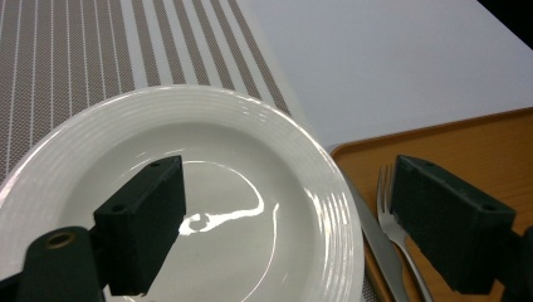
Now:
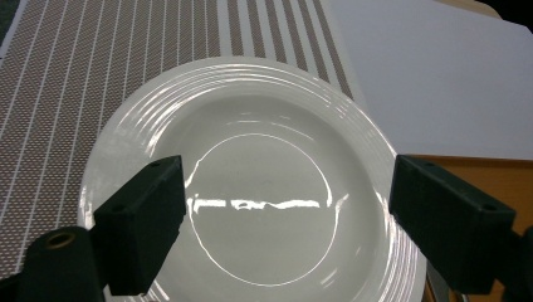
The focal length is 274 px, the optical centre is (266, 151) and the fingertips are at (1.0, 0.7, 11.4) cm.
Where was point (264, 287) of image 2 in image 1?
out of view
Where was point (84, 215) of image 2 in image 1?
out of view
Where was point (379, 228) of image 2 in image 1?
[314, 230]
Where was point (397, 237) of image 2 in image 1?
[333, 237]
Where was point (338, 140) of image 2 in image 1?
[263, 148]
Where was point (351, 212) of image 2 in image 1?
[286, 218]
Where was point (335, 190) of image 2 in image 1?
[268, 200]
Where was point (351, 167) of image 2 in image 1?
[280, 173]
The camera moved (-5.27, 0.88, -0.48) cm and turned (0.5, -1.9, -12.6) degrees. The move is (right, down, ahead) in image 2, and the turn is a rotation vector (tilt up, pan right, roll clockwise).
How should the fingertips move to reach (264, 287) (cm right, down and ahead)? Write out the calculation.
Match in image 1: out of view, so can't triangulate
Estimated depth ≈ 16.3 cm
Right of the camera = (x - centre x) × depth / focal length = (264 - 266) × 16.3 / 274 = -0.1 cm
Down from the camera = (y - centre y) × depth / focal length = (287 - 151) × 16.3 / 274 = 8.1 cm
Offset = (right, down, depth) - fingertips = (-0.1, 8.1, 16.3) - (1.0, 0.7, 11.4) = (-1.1, 7.4, 4.9) cm
Between the fingers? no
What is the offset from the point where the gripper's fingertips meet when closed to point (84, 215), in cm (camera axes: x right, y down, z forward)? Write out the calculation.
Match in image 1: out of view, so can't triangulate
Estimated depth ≈ 12.9 cm
Right of the camera ≈ -8.7 cm
Down from the camera ≈ 3.1 cm
Offset = (right, down, depth) - fingertips = (-8.7, 3.1, 12.9) - (1.0, 0.7, 11.4) = (-9.7, 2.4, 1.5) cm
Between the fingers? no
